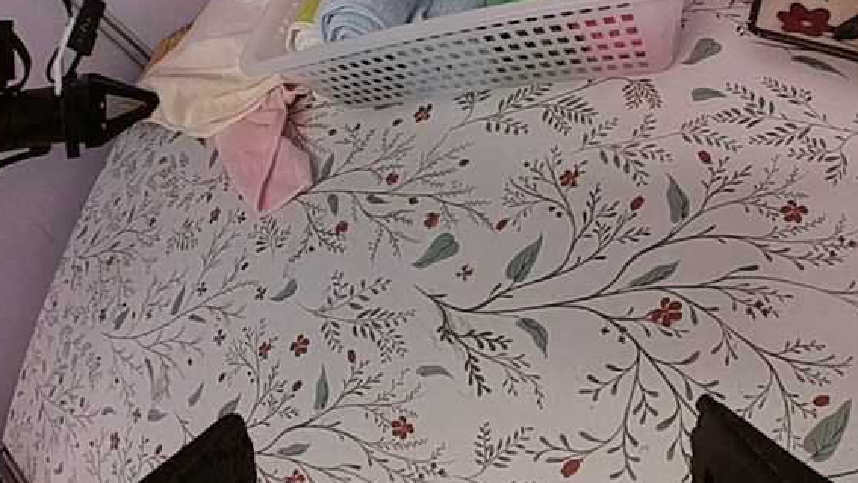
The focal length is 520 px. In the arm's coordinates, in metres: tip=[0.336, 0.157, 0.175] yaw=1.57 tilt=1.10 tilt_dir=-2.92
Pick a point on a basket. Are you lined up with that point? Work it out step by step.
Basket: at (618, 29)
Going straight down, the gripper lands at: (615, 468)
Error right in the picture ≈ 0.051 m
Error up in the picture ≈ 0.217 m
Picture right, in the arm's axes = (cos(yaw), sin(yaw)) = (cos(1.57), sin(1.57)) = (0.001, 1.000)
Picture up, in the arm's axes = (-sin(yaw), cos(yaw)) = (-1.000, 0.001)
Move = error right · picture right + error up · picture up = 0.051 · (0.001, 1.000) + 0.217 · (-1.000, 0.001) = (-0.217, 0.051) m
Target = tip + move = (0.336, 0.157) + (-0.217, 0.051) = (0.119, 0.208) m
Distance to move = √((-0.217)² + 0.051²) = 0.223 m
Lined up (within 0.02 m)? 0.223 ≥ 0.02, so no
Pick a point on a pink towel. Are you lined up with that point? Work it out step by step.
Pink towel: at (268, 168)
Going straight down, the gripper lands at: (615, 468)
Error right in the picture ≈ -0.263 m
Error up in the picture ≈ 0.256 m
Picture right, in the arm's axes = (cos(yaw), sin(yaw)) = (cos(1.57), sin(1.57)) = (0.001, 1.000)
Picture up, in the arm's axes = (-sin(yaw), cos(yaw)) = (-1.000, 0.001)
Move = error right · picture right + error up · picture up = -0.263 · (0.001, 1.000) + 0.256 · (-1.000, 0.001) = (-0.256, -0.263) m
Target = tip + move = (0.336, 0.157) + (-0.256, -0.263) = (0.080, -0.106) m
Distance to move = √((-0.256)² + (-0.263)²) = 0.367 m
Lined up (within 0.02 m)? 0.367 ≥ 0.02, so no
